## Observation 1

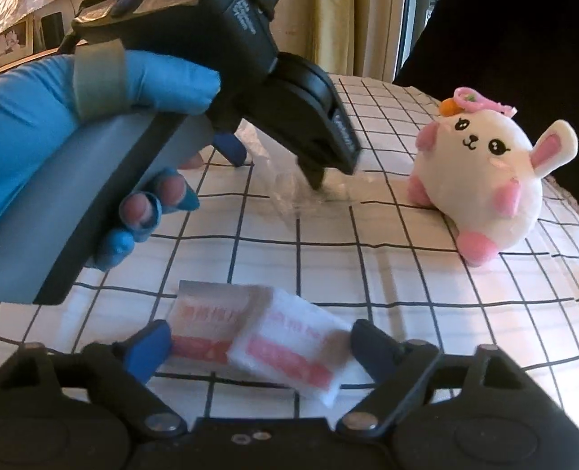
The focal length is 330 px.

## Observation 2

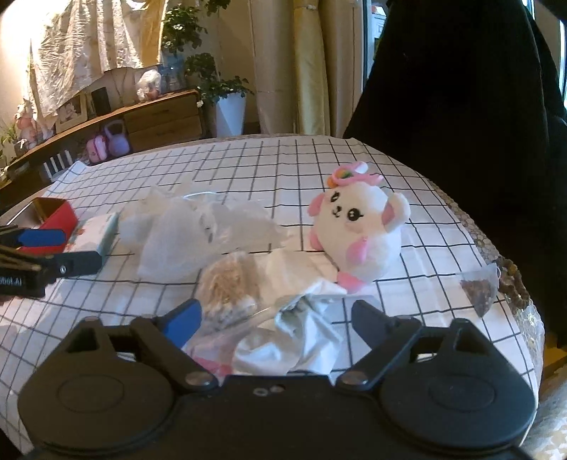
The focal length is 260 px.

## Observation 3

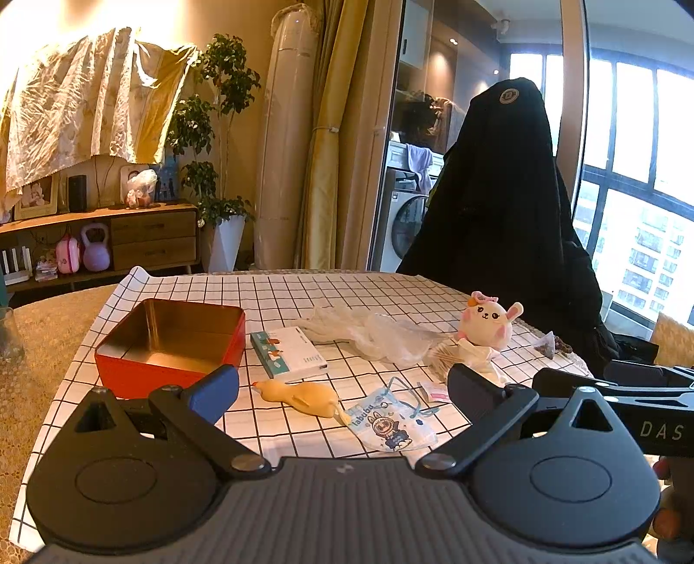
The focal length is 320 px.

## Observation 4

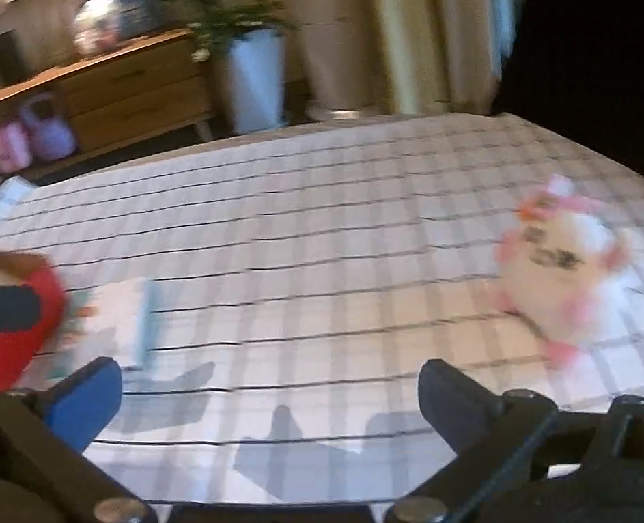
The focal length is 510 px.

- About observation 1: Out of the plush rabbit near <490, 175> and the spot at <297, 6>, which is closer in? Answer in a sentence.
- That's the plush rabbit near <490, 175>.
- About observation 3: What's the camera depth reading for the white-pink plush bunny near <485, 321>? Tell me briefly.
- About 0.550 m from the camera.
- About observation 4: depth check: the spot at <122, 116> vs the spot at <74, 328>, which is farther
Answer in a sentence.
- I think the spot at <122, 116>.
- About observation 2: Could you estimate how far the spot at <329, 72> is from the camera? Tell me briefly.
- About 1.319 m.
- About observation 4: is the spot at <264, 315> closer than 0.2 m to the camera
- no
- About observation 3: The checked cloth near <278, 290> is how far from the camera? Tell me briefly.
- 0.727 m or so.
